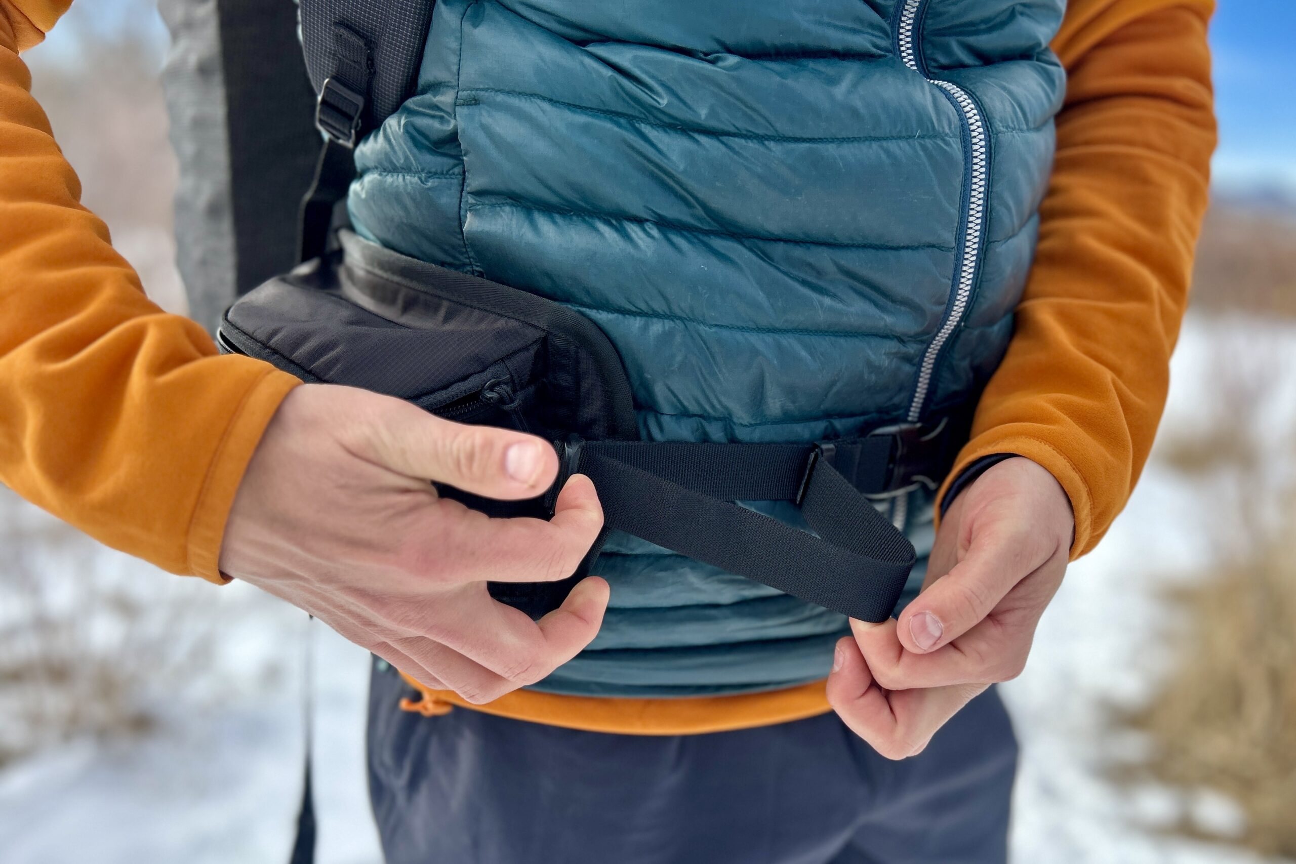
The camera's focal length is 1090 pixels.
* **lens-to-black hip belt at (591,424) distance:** 0.55 m
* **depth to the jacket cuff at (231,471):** 0.44 m
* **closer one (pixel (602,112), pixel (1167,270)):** Pixel (602,112)
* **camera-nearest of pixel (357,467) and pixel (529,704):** Pixel (357,467)
